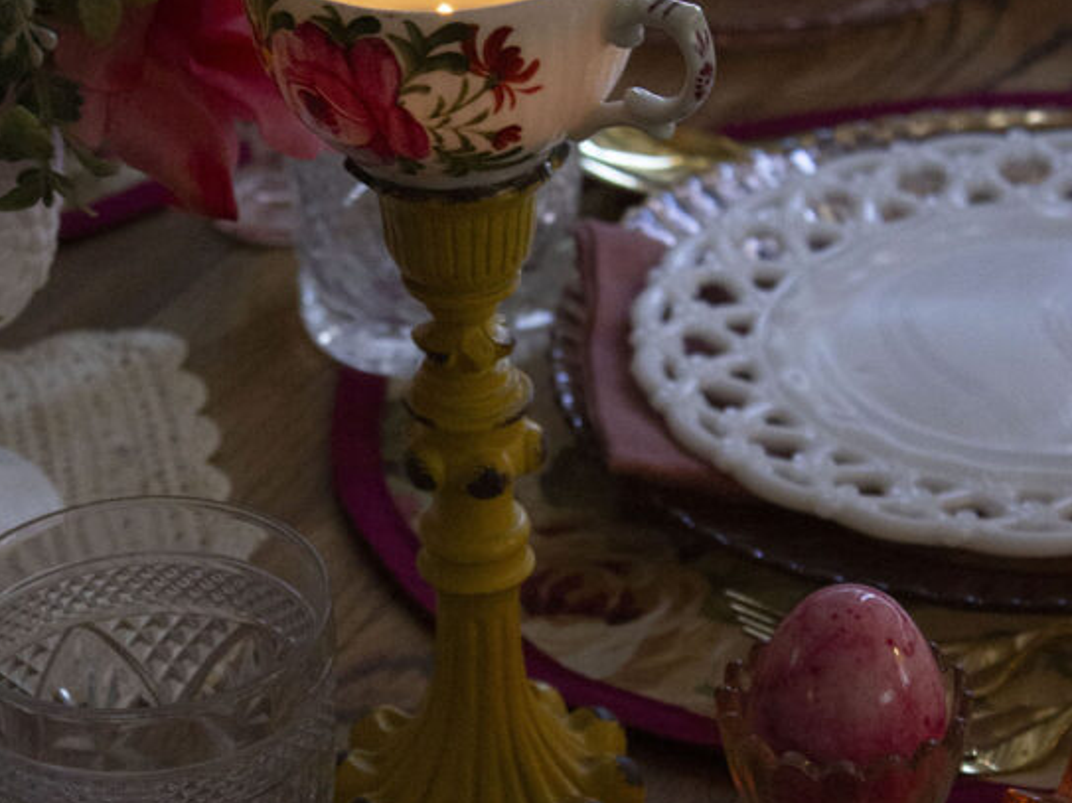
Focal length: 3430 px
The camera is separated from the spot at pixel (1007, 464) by 34 in.
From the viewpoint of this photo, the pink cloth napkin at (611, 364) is 36 in away.
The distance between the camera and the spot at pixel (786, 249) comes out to 38 in.
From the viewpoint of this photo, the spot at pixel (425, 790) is 32 in away.
